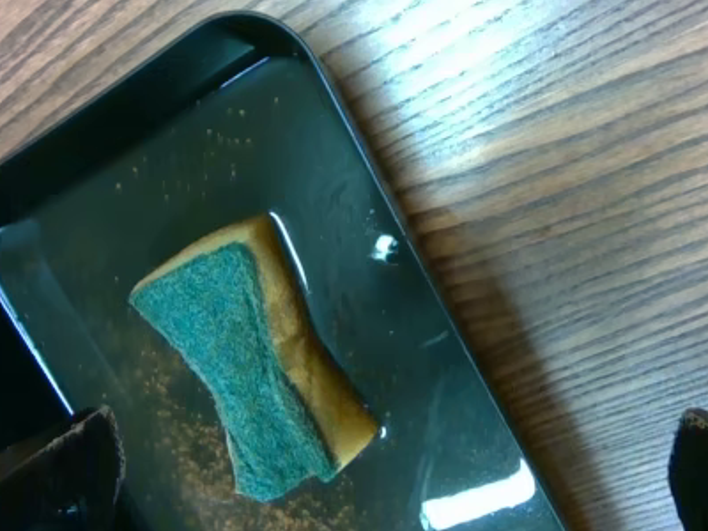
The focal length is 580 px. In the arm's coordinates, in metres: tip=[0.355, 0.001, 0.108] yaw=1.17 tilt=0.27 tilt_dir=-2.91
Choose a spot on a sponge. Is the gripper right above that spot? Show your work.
Sponge: pixel (215, 300)
Going straight down, the gripper lands at: (447, 258)
Error right in the image ≈ -0.075 m
Error up in the image ≈ -0.010 m
Image right, in the arm's axes = (cos(yaw), sin(yaw)) = (cos(1.17), sin(1.17)) = (0.390, 0.921)
Image up, in the arm's axes = (-sin(yaw), cos(yaw)) = (-0.921, 0.390)
Move = error right · image right + error up · image up = -0.075 · (0.390, 0.921) + (-0.010) · (-0.921, 0.390) = (-0.020, -0.073) m
Goal = tip + move = (0.355, 0.001) + (-0.020, -0.073) = (0.335, -0.072) m
Length of the move = √((-0.020)² + (-0.073)²) = 0.076 m
Lined up (within 0.02 m)? 0.076 ≥ 0.02, so no
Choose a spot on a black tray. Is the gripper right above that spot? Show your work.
Black tray: pixel (215, 142)
Going straight down, the gripper lands at: (447, 258)
Error right in the image ≈ -0.088 m
Error up in the image ≈ 0.040 m
Image right, in the arm's axes = (cos(yaw), sin(yaw)) = (cos(1.17), sin(1.17)) = (0.390, 0.921)
Image up, in the arm's axes = (-sin(yaw), cos(yaw)) = (-0.921, 0.390)
Move = error right · image right + error up · image up = -0.088 · (0.390, 0.921) + 0.040 · (-0.921, 0.390) = (-0.071, -0.065) m
Goal = tip + move = (0.355, 0.001) + (-0.071, -0.065) = (0.284, -0.064) m
Length of the move = √((-0.071)² + (-0.065)²) = 0.096 m
Lined up (within 0.02 m)? 0.096 ≥ 0.02, so no
